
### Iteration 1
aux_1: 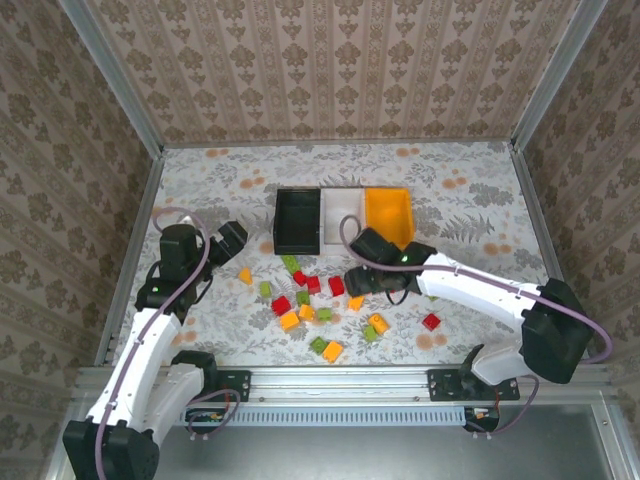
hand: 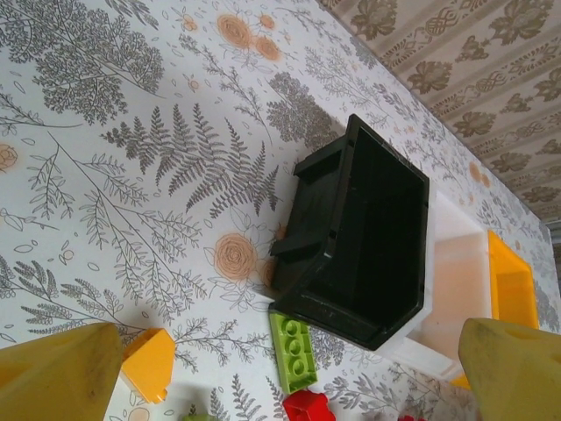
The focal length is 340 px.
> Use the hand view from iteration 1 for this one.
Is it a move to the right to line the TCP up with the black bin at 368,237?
yes

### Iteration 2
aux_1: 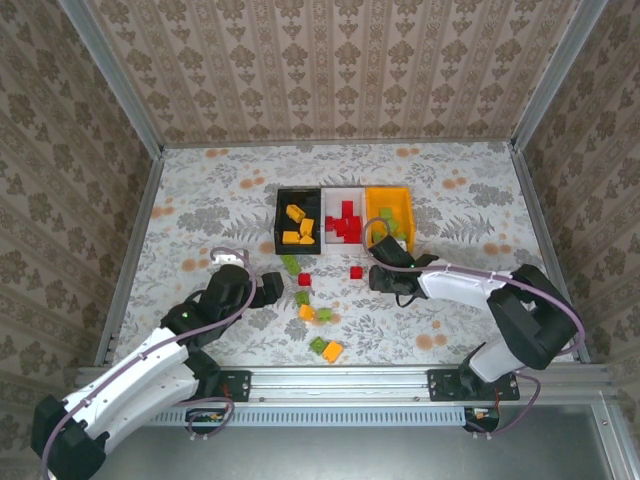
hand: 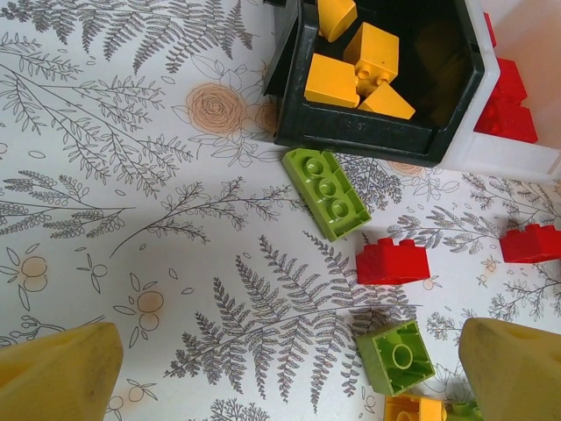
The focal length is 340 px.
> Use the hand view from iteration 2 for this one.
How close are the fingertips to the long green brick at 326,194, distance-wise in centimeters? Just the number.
14.1
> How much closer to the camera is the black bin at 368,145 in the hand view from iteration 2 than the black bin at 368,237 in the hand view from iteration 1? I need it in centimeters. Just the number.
16.4
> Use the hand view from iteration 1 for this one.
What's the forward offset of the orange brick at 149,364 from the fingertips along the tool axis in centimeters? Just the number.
7.2
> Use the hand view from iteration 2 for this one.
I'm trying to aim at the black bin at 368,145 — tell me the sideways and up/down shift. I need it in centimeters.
right 5.2 / up 1.5
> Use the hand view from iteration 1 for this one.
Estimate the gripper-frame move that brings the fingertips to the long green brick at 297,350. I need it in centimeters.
right 1.0 / down 16.1 / forward 14.0
